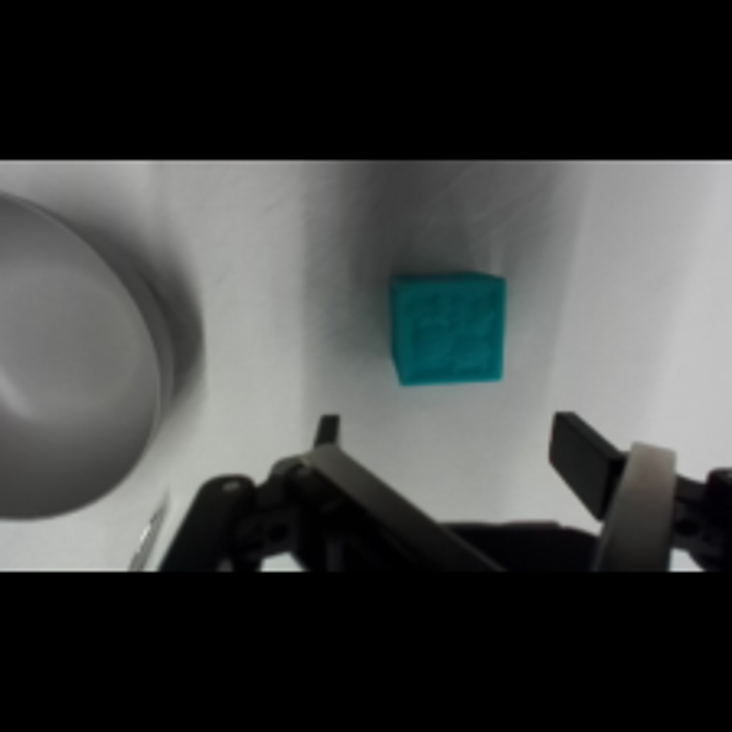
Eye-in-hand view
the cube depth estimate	7.9 inches
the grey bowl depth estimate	9.9 inches
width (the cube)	2.2 inches
